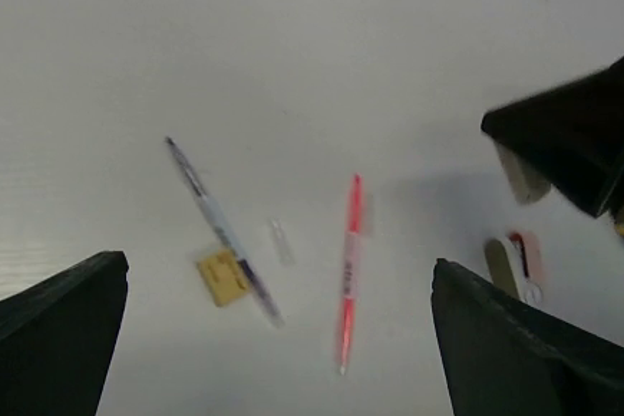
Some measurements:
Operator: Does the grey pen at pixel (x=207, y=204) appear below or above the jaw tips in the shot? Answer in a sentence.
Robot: In the shot, the grey pen at pixel (x=207, y=204) is above the jaw tips.
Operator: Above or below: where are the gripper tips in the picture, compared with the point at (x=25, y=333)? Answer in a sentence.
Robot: In the picture, the gripper tips are above the point at (x=25, y=333).
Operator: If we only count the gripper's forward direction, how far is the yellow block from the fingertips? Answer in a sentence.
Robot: I'd say 11.1 cm.
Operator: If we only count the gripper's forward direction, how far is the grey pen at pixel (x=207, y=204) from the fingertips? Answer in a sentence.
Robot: I'd say 15.2 cm.
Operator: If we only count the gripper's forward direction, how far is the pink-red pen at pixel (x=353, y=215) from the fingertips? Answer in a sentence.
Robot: I'd say 17.7 cm.
